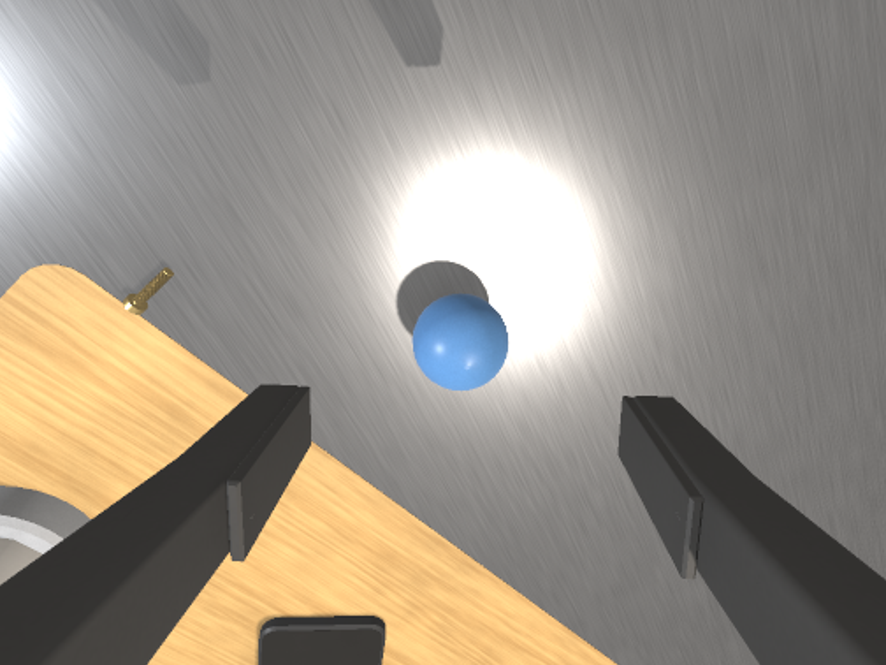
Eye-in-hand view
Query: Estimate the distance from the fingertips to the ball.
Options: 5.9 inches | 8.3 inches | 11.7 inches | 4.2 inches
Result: 4.2 inches
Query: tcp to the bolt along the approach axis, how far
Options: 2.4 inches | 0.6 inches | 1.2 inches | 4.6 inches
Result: 4.6 inches
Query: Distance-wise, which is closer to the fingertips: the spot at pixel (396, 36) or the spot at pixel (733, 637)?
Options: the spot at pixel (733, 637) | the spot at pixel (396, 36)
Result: the spot at pixel (396, 36)
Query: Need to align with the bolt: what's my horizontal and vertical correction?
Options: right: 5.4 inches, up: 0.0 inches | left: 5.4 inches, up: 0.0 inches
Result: left: 5.4 inches, up: 0.0 inches
